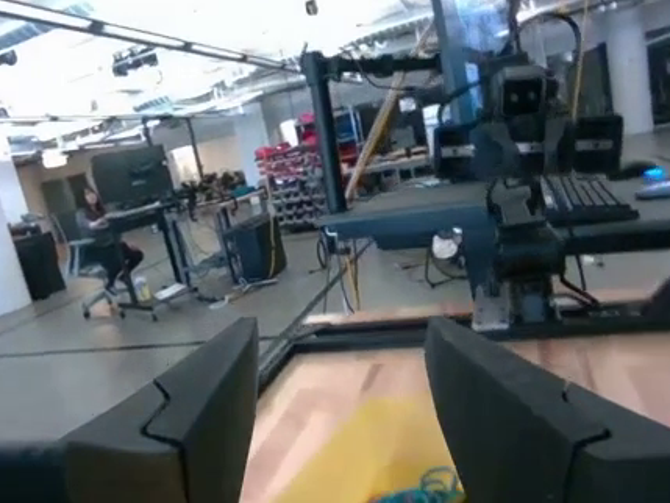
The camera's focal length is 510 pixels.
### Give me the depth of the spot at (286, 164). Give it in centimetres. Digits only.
455.8

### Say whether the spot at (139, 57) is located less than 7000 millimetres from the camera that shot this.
Yes

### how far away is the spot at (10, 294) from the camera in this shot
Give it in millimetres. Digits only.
4670

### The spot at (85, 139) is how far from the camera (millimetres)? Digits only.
5072

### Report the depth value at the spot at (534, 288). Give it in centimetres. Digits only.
70.4

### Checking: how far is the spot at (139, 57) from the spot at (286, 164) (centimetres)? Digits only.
193.1

